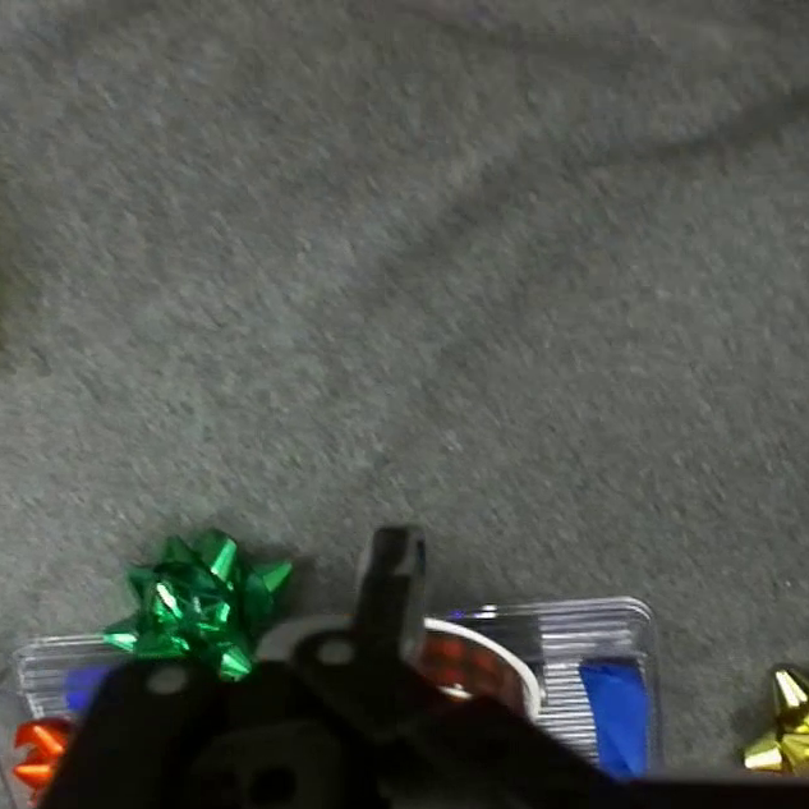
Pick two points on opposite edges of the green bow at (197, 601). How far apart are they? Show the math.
Physical size ≈ 5.4 cm
Opposite edges: (127, 574), (267, 628)
Size in the image = √((267 - 127)² + (628 - 574)²) = 150 px
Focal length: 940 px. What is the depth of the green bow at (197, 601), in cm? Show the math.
Depth = focal length × physical size / size in the image = 940 × 5.4 / 150 = 33.8 cm
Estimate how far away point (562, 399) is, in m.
0.332
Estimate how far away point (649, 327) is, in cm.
32.1
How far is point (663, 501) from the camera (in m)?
0.344
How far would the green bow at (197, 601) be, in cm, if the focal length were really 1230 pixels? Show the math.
Depth = focal length × physical size / size in the image = 1230 × 5.4 / 150 = 44.3 cm
